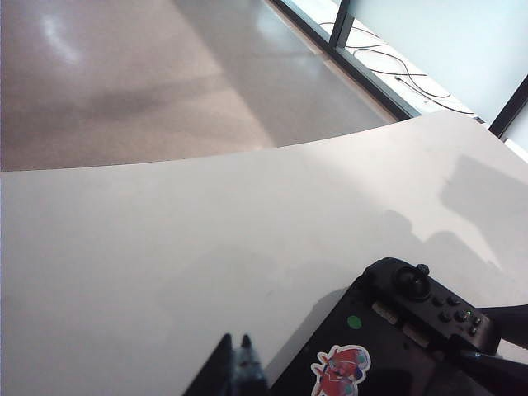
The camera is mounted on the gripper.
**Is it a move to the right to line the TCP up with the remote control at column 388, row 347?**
Yes

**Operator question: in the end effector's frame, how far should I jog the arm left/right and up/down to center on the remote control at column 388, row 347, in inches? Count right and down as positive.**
3.6, 5.5

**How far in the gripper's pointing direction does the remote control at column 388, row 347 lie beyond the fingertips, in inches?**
4.6

